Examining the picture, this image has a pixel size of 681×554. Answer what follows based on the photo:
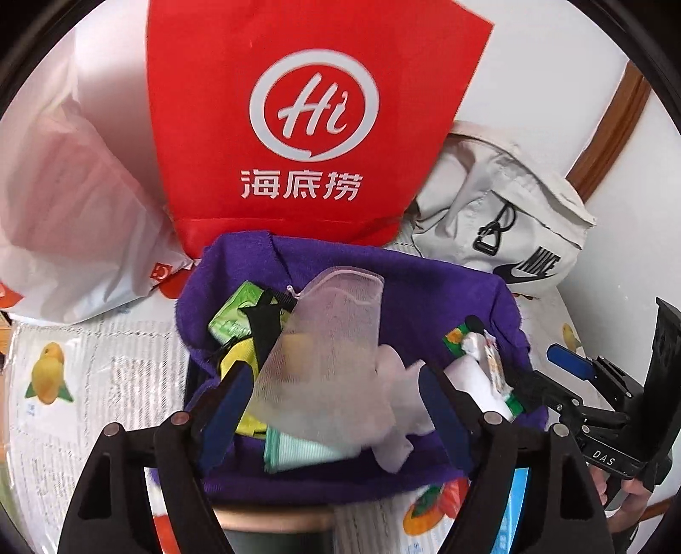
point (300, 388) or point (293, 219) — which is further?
point (293, 219)

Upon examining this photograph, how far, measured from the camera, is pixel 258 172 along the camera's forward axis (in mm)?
175

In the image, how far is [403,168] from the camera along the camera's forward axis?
0.20 meters

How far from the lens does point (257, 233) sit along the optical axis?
220 millimetres

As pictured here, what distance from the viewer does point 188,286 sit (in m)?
0.18

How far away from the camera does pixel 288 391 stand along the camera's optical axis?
149 mm

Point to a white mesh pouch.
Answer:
[327,341]

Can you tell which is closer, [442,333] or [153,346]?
[153,346]

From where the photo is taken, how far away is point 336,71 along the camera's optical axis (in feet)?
0.39

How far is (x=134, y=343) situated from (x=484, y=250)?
36.5 centimetres

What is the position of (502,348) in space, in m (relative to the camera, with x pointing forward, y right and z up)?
(0.259, 0.195, -0.062)

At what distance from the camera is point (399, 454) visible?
16.5cm

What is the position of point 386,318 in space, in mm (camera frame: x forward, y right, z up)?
(253, 50, -23)

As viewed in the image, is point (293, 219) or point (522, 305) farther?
point (522, 305)

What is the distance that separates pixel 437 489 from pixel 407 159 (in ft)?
0.95

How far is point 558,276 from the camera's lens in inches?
12.17

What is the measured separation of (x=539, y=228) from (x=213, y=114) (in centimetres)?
34.3

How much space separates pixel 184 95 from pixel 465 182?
0.26 meters
